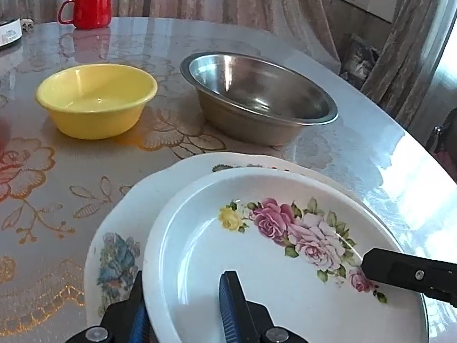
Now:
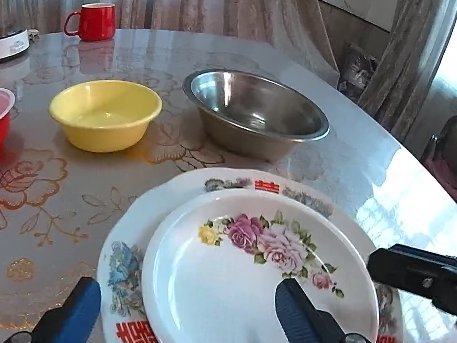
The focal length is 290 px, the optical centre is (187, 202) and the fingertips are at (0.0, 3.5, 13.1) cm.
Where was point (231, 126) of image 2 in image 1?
[234, 108]
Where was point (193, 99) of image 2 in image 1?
[192, 82]
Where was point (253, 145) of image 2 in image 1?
[257, 130]
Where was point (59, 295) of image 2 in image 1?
[42, 297]
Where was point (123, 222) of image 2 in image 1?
[110, 215]
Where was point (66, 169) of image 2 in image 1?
[53, 158]
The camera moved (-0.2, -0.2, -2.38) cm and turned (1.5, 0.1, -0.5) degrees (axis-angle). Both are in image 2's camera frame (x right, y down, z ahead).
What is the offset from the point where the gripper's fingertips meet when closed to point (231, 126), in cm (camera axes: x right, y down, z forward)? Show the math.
Match in image 1: (234, 108)
Lens distortion: small
Without the rotation = (234, 108) rotated by (-1.5, -0.1, 0.5) degrees = (234, 117)
Shift in y = 117 − 126 = -9 px, too small to triangulate
Depth ≈ 25.6 cm
Right of the camera ≈ 4.0 cm
Down from the camera ≈ -6.9 cm
Offset = (right, down, depth) − fingertips = (4.0, -6.9, 25.6) − (0.0, 3.5, 13.1) = (4.0, -10.4, 12.5) cm
Between the fingers? no
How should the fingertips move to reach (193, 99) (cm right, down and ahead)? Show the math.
Match in image 1: (192, 82)
Lens distortion: small
Without the rotation = (192, 82) rotated by (-1.5, -0.1, 0.5) degrees = (192, 91)
Shift in y = 91 − 99 = -8 px, too small to triangulate
Depth ≈ 27.2 cm
Right of the camera ≈ 0.6 cm
Down from the camera ≈ -10.0 cm
Offset = (right, down, depth) − fingertips = (0.6, -10.0, 27.2) − (0.0, 3.5, 13.1) = (0.6, -13.5, 14.1) cm
Between the fingers? no
